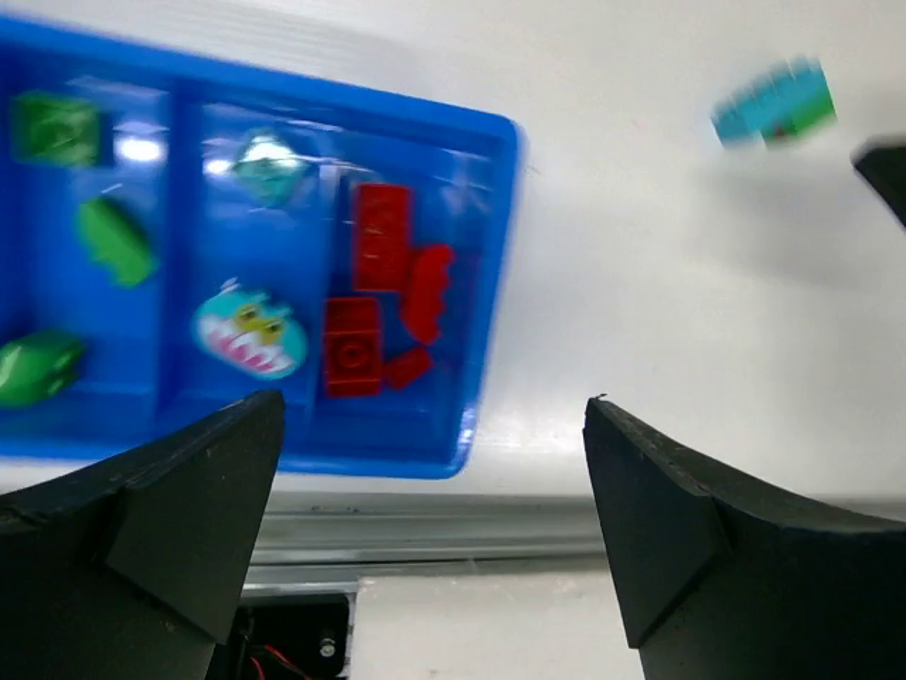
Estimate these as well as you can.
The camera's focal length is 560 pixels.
**From the camera's view, to sweep the green lego seen at (38, 360) away from the gripper, do you sweep to the right?
1: no 2: yes**
1

**If I put my fingers on the right side of the teal lego seen at (252, 333), from the camera's view, are they between the teal lego seen at (252, 333) and the green lego seen at (38, 360)?
1: yes 2: no**
2

**From the middle of the image, which direction, left or right, should a sideways sweep go so that it reaches the border having never met the blue tray seen at (180, 112)?
1: right 2: left**
1

